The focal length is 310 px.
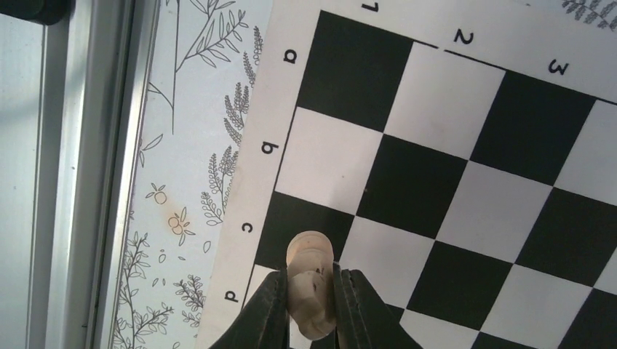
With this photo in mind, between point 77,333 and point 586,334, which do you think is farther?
point 77,333

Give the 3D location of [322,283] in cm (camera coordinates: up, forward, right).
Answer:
(-3.0, 8.8, 0.4)

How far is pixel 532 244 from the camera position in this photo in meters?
0.13

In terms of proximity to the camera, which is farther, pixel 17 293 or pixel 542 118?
pixel 17 293

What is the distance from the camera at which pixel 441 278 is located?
141 mm

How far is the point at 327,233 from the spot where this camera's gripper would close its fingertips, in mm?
45

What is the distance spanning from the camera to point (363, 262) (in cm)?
14.1

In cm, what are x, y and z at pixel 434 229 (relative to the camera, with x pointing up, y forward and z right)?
(-2.3, 13.5, 5.4)

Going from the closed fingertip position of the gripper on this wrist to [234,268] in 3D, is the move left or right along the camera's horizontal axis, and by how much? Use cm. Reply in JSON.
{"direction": "left", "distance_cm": 3.7}

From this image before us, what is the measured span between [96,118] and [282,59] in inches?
3.35

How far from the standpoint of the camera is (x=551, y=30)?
114 mm

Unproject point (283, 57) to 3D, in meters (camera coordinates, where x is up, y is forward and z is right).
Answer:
(0.047, 0.123, -0.010)

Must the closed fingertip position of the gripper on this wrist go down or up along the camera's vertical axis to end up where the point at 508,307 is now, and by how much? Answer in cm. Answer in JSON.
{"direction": "down", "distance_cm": 2.6}

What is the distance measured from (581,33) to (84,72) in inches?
7.65

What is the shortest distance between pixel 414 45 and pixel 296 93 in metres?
0.05

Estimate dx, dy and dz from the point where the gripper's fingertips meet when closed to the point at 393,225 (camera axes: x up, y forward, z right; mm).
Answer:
(13, 41, 34)

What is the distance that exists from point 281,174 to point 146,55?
0.07 m

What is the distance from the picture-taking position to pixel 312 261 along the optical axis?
3.72 inches

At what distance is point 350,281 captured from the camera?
0.08 m

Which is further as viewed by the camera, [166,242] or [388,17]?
[166,242]

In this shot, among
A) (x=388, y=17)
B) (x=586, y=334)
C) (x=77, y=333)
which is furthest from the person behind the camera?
(x=77, y=333)

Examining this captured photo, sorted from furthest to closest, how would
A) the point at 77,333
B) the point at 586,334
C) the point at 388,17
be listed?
the point at 77,333
the point at 586,334
the point at 388,17

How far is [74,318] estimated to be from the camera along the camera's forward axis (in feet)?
0.52

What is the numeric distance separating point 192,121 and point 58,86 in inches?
2.28

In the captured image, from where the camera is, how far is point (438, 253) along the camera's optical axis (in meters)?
0.14

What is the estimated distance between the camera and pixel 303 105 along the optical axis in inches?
4.98

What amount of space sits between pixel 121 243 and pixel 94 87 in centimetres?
7.2
